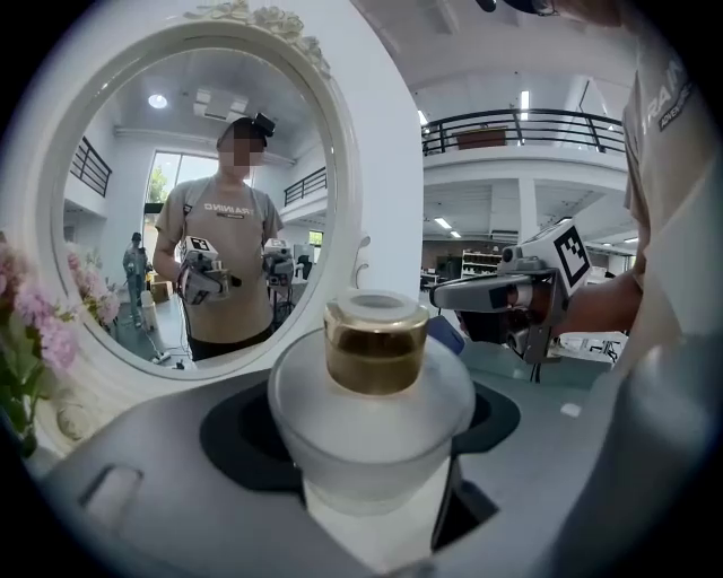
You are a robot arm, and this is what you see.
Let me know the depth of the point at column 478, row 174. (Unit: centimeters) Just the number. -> 194.7
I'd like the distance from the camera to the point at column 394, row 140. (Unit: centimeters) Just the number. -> 50.1
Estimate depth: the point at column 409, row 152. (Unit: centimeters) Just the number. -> 62.6
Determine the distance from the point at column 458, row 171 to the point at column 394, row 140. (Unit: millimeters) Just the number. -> 2397
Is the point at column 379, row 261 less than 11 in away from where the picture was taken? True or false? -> false
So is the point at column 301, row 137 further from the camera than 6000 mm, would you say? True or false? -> false
